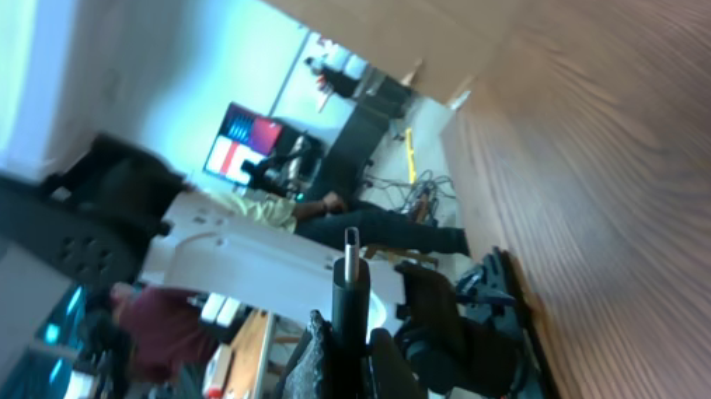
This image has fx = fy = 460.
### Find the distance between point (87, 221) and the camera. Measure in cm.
Approximately 28.7 centimeters.

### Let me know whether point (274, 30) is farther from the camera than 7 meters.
No.

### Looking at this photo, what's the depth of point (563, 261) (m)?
Maybe 0.462 meters.

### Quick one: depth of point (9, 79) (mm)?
About 249 millimeters from the camera.

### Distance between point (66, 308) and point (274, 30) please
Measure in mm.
I get 3682 millimeters.

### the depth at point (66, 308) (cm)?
Estimated at 487.4 centimeters.

